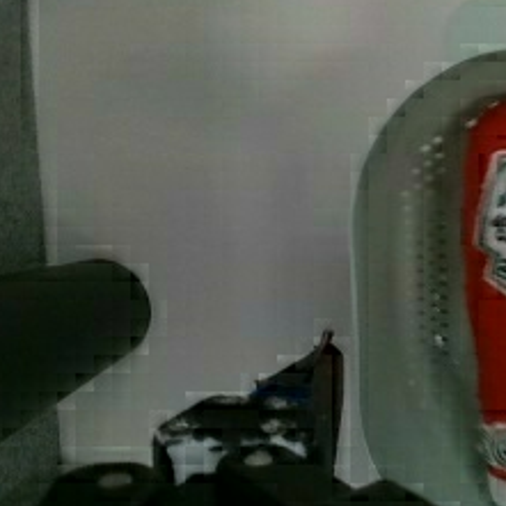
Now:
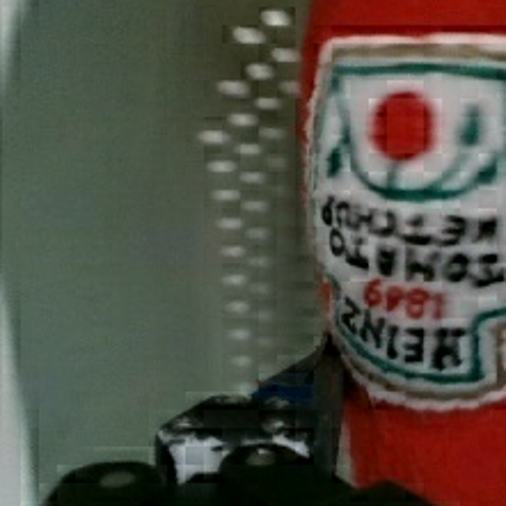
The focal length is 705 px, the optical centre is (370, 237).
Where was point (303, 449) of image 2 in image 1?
on the gripper
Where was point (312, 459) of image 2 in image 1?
on the gripper
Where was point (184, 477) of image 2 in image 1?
on the gripper
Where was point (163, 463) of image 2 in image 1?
on the gripper
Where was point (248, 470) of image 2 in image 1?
on the gripper
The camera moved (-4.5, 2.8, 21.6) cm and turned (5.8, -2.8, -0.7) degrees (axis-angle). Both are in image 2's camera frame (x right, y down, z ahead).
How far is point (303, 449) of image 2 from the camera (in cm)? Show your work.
Same point in image 1: it moves with the camera, so can't triangulate
Estimated depth: about 10.9 cm
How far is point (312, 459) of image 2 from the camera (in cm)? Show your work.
Same point in image 1: it moves with the camera, so can't triangulate
Estimated depth: about 10.7 cm
